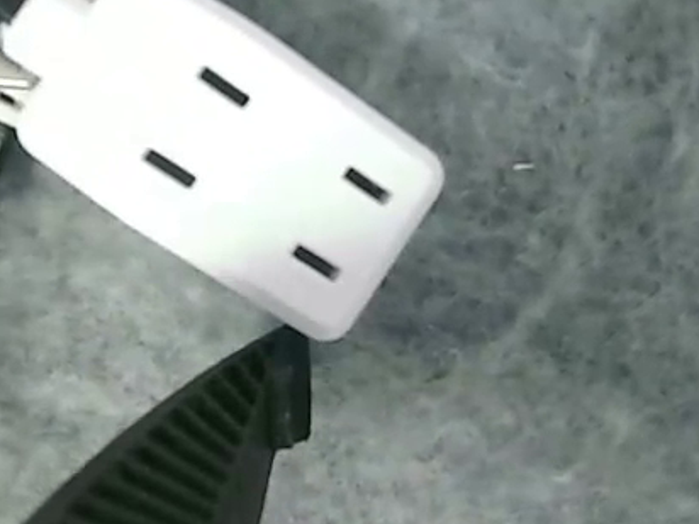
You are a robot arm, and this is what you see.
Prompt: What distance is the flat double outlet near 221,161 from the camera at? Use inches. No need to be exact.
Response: approximately 4 in

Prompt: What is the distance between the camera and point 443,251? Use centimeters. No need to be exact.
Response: approximately 12 cm

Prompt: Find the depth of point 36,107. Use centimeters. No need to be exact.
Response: approximately 10 cm

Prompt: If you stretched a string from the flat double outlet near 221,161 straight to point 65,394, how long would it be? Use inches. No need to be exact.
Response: approximately 2 in

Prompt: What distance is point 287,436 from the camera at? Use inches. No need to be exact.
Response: approximately 4 in

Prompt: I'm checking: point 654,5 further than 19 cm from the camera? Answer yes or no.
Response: no

